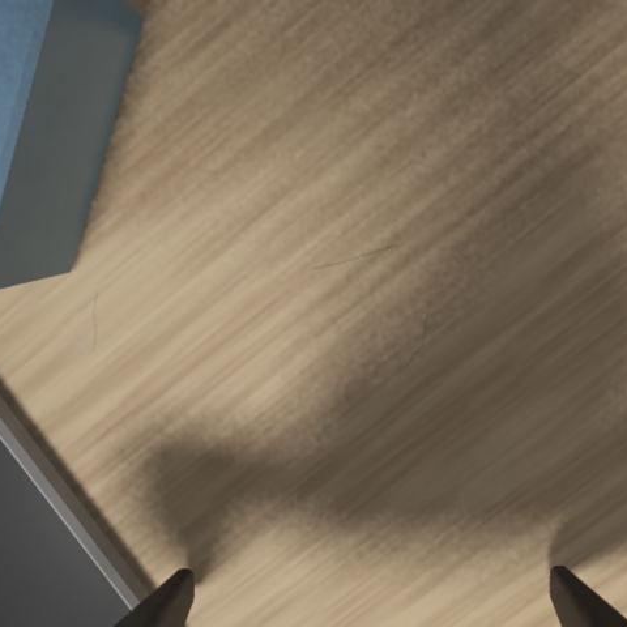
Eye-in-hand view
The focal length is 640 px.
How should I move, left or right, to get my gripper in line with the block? left
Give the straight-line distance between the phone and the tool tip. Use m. 0.083
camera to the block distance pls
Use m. 0.108
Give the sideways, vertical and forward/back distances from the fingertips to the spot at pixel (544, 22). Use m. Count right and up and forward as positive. 0.038, 0.130, 0.006
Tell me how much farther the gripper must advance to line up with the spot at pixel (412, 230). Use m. 0.006
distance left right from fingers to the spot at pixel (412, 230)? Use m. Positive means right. 0.009
